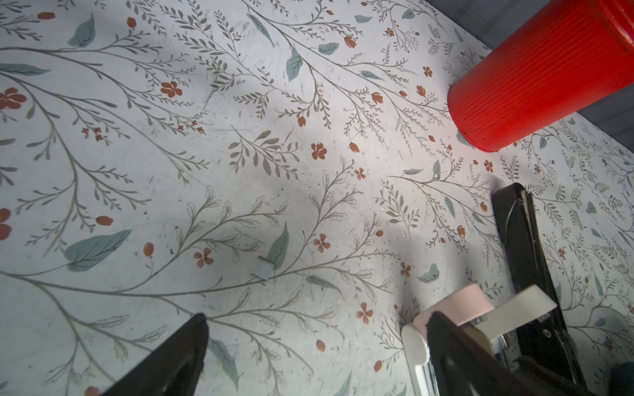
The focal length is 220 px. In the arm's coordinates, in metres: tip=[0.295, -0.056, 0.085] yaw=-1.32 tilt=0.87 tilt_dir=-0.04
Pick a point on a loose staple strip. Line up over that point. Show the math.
Loose staple strip: at (263, 271)
Going straight down, the gripper lands at: (281, 310)
Offset right in the picture ≈ -0.014 m
Offset up in the picture ≈ 0.024 m
Picture right, in the arm's axes = (cos(yaw), sin(yaw)) = (cos(-1.32), sin(-1.32)) = (0.248, -0.969)
Picture up, in the arm's axes = (-sin(yaw), cos(yaw)) = (0.969, 0.248)
Move = offset right × picture right + offset up × picture up = -0.014 × (0.248, -0.969) + 0.024 × (0.969, 0.248) = (0.020, 0.020) m
Target = tip + move = (0.295, -0.056) + (0.020, 0.020) = (0.315, -0.036) m
Length of the move = √(0.020² + 0.020²) = 0.028 m
Lined up to begin with (within 0.02 m)? 0.028 ≥ 0.02, so no
